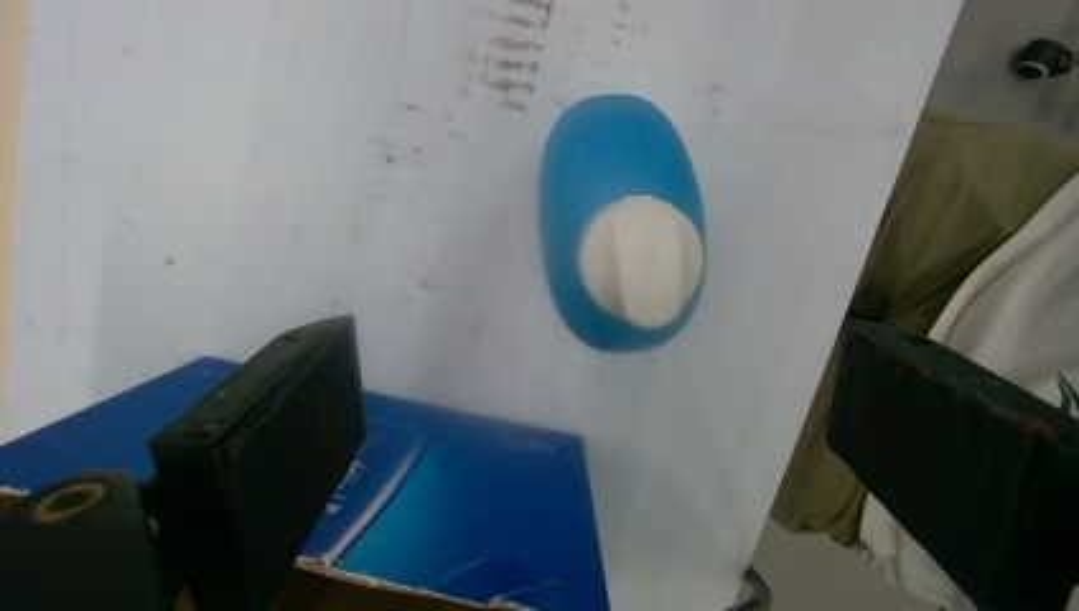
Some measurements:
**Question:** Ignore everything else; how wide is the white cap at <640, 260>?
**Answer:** 33 millimeters.

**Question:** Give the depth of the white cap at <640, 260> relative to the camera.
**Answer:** 141 millimeters.

